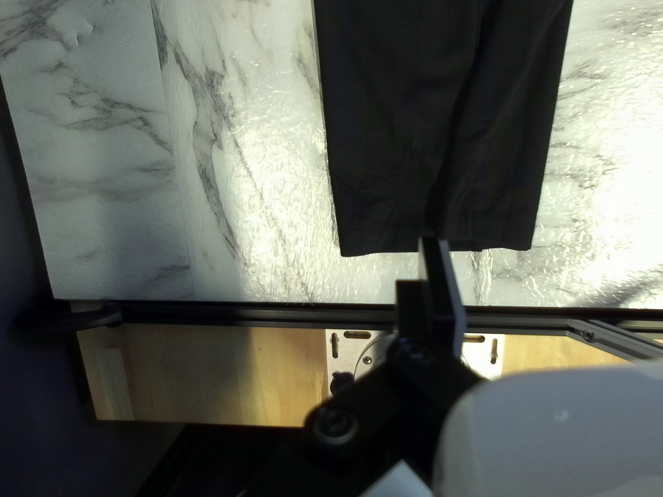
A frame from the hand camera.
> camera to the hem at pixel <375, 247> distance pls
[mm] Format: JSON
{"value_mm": 483}
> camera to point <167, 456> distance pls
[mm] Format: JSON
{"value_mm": 856}
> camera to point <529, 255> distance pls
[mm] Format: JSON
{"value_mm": 470}
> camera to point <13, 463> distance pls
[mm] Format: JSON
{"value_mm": 558}
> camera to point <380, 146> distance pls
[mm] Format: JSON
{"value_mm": 458}
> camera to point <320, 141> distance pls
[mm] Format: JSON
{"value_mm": 471}
